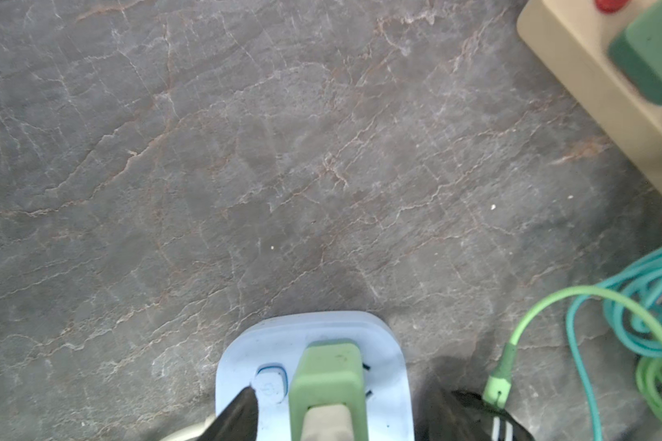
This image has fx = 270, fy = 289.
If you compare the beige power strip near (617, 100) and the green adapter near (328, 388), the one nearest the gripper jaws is the green adapter.
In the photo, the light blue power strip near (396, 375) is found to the right of the gripper.
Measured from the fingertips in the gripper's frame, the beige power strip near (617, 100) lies 14.7 cm right, 8.6 cm up and 10.1 cm forward.
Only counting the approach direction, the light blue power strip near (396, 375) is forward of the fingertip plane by 3.1 cm.
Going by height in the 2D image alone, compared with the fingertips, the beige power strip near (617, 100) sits higher.
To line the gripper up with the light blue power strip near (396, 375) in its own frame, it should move 2.6 cm right and 3.0 cm down.
